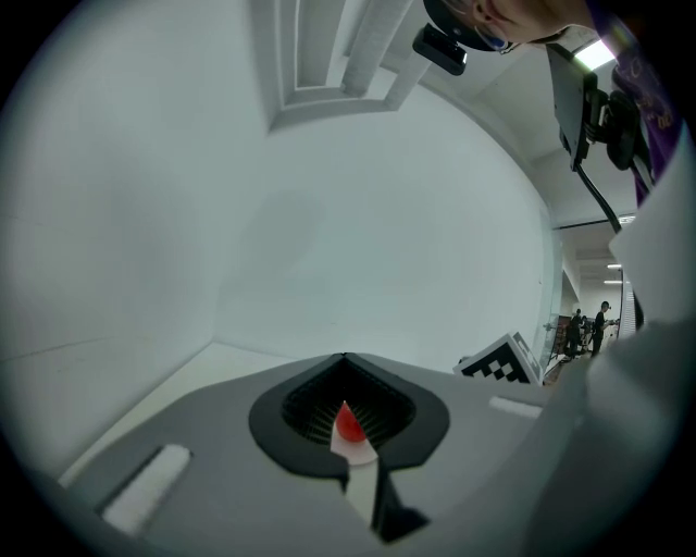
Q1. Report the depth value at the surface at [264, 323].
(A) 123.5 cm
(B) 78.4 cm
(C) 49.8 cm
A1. (C) 49.8 cm

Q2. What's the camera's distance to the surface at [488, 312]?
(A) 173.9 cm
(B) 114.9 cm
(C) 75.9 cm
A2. (C) 75.9 cm

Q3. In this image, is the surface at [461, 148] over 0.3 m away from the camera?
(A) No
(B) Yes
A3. (B) Yes

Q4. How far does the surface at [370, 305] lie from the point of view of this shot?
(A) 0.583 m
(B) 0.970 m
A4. (A) 0.583 m

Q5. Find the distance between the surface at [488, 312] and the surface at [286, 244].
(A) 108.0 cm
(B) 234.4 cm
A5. (A) 108.0 cm

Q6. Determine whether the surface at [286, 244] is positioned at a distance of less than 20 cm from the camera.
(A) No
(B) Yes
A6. (A) No

